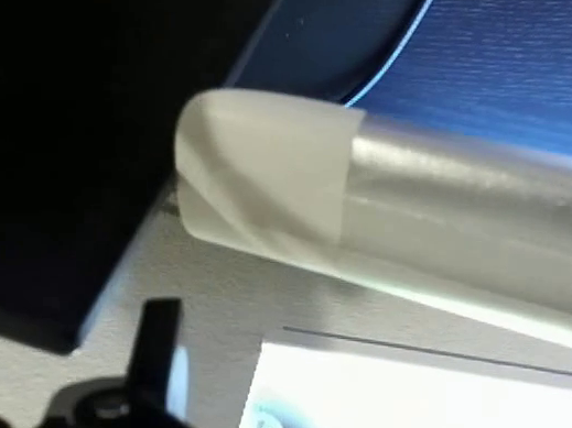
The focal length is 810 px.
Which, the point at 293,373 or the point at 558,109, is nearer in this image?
the point at 558,109

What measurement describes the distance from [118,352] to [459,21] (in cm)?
35.5

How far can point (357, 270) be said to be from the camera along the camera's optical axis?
0.171 m

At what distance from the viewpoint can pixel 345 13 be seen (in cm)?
51.8

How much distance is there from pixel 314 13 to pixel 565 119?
176mm

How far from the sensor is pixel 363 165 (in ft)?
0.535

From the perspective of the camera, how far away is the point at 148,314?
146mm

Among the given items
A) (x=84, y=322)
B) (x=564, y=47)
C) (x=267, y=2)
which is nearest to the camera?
(x=84, y=322)

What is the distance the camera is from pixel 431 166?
0.525 feet

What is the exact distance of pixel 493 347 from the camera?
0.621 metres

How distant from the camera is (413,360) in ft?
2.000

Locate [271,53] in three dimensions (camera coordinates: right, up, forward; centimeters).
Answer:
(-1.0, 10.6, 54.2)

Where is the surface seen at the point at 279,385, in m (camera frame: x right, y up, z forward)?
(-0.005, -0.135, 0.626)

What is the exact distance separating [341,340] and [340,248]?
46.7 cm

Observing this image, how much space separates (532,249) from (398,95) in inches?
15.50

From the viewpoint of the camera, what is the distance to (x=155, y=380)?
0.123 m

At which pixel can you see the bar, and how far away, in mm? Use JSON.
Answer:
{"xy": [538, 229], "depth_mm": 157}

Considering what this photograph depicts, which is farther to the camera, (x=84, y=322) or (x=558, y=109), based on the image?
(x=558, y=109)
